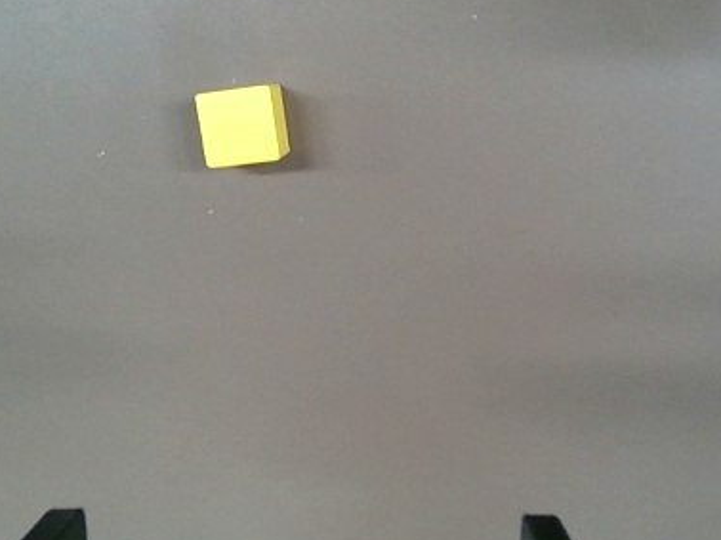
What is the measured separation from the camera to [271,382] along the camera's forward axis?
1.902ft

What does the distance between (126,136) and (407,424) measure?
0.305 meters

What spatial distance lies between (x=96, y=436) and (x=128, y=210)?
0.190 m

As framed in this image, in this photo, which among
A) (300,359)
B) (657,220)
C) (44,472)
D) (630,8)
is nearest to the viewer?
(630,8)

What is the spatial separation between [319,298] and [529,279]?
0.516 feet

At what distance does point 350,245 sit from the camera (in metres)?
0.549

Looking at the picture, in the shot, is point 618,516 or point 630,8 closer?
point 630,8

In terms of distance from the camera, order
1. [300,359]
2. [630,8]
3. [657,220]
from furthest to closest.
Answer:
[300,359] > [657,220] > [630,8]

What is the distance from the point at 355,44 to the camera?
51.2 centimetres

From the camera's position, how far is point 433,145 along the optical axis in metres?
0.527

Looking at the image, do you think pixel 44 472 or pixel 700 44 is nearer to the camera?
pixel 700 44

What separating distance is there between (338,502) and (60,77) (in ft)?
1.284

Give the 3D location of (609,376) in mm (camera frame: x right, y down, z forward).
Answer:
(190, 82, 564)

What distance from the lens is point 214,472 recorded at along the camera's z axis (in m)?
0.602

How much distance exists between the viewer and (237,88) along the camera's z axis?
0.524 metres

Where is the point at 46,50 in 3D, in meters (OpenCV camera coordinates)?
(-0.225, -0.157, 0.524)

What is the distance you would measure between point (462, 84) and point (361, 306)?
0.583ft

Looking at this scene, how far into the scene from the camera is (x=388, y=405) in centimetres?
57.9

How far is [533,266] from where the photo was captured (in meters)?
0.545

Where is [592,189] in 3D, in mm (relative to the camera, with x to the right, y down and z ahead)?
(166, -58, 529)

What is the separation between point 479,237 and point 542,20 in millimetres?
157

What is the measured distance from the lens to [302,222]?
54.6 centimetres
